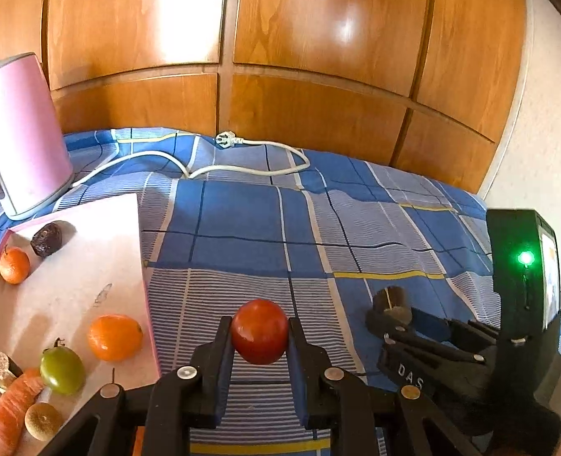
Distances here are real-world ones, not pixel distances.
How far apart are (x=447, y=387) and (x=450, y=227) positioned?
1.224 feet

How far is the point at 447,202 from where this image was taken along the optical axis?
1.470 feet

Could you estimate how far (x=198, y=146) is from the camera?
0.405 m

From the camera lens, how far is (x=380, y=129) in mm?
492

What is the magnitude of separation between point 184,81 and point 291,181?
269 mm

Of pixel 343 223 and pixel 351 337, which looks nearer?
pixel 351 337

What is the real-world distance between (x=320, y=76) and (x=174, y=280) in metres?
0.426

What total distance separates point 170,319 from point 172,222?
126 millimetres

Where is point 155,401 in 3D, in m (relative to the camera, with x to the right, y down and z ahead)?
(-0.035, 0.048, 0.053)

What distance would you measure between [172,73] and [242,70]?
0.413ft

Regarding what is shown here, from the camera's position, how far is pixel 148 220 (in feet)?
0.853

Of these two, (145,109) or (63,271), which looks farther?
(145,109)

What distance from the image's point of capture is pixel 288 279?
9.14 inches

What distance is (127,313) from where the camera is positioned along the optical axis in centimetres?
16.4

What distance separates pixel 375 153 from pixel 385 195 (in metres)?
0.169

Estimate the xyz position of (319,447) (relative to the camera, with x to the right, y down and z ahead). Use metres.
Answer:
(0.029, 0.135, 0.114)

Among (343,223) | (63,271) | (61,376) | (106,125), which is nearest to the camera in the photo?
(61,376)

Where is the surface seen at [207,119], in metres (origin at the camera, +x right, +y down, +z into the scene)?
(-0.131, -0.207, 0.435)

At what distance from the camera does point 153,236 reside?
0.797ft

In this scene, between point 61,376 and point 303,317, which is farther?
point 303,317

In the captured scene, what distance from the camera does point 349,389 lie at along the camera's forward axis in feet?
0.213

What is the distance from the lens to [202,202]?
0.292 metres

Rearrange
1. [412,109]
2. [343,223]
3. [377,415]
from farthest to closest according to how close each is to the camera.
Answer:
1. [412,109]
2. [343,223]
3. [377,415]
